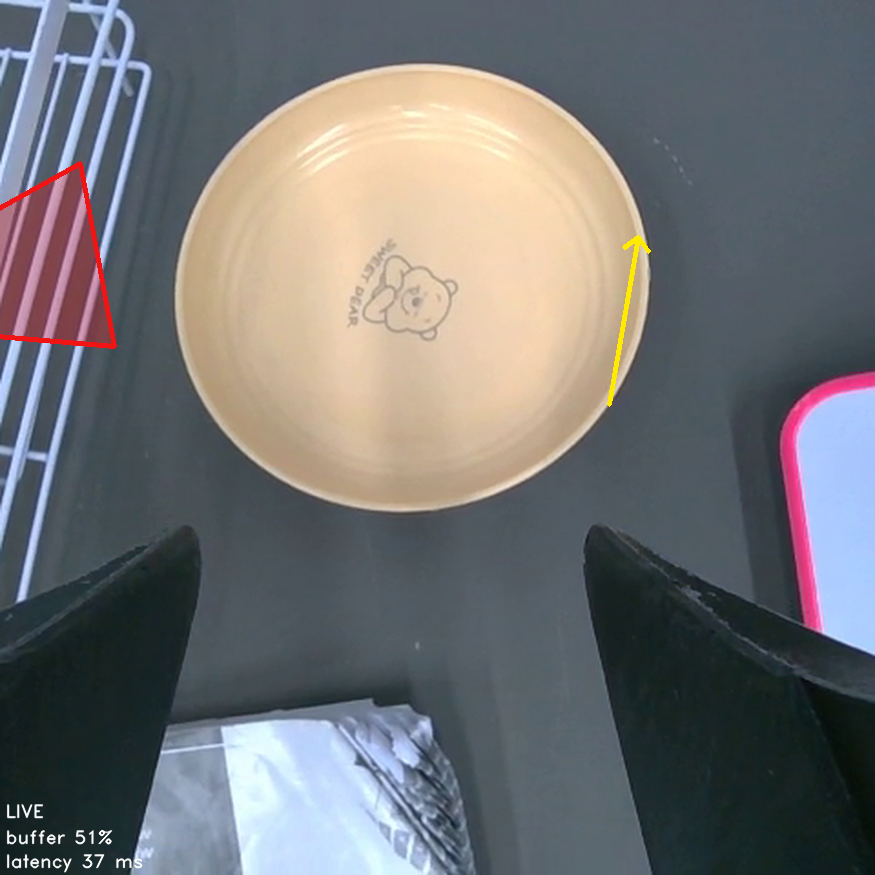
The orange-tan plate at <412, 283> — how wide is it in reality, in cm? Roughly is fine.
around 20 centimeters
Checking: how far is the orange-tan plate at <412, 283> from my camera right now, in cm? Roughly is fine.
around 32 centimeters
